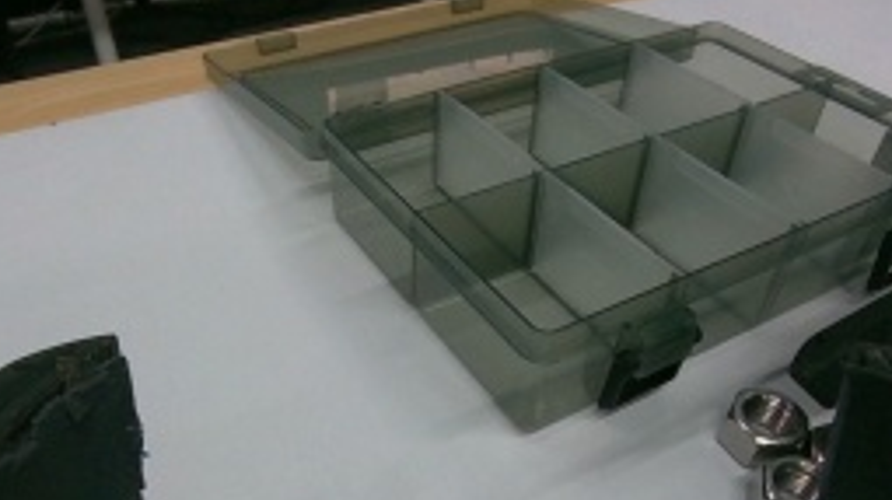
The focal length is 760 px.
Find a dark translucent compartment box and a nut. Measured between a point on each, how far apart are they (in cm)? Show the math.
Dark translucent compartment box: pixel (620, 180), depth: about 26.9 cm
Nut: pixel (764, 428), depth: about 20.9 cm
Gap across the image: about 8.5 cm
Depth gap = 26.9 - 20.9 = 6.0 cm
Straight-line distance = sqrt(gap across the image^2 + depth gap^2) = sqrt(8.5^2 + 6.0^2) = 10.4 cm
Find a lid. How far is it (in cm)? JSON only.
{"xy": [306, 75], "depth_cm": 37.7}
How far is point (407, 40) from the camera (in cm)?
40.9
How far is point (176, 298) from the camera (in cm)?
26.2
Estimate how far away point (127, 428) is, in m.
0.087
